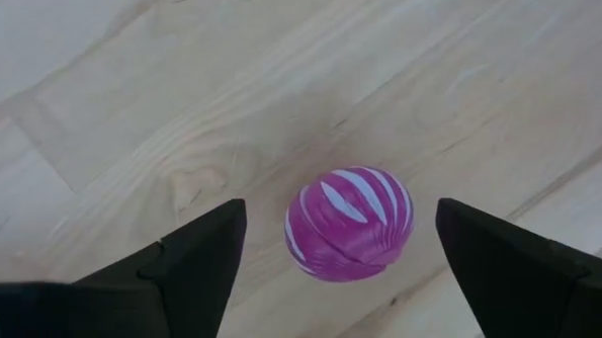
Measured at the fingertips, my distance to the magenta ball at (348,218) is 1 cm.
